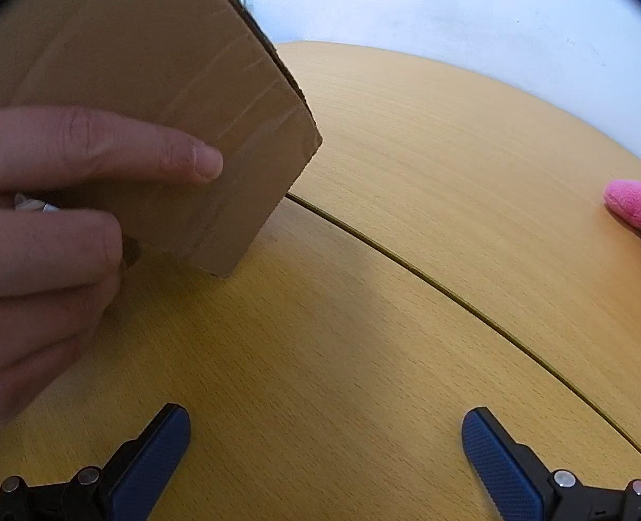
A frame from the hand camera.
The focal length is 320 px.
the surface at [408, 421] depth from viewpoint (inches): 4.8
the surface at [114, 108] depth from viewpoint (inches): 3.2
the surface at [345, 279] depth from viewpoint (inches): 7.0
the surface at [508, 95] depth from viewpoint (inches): 22.3
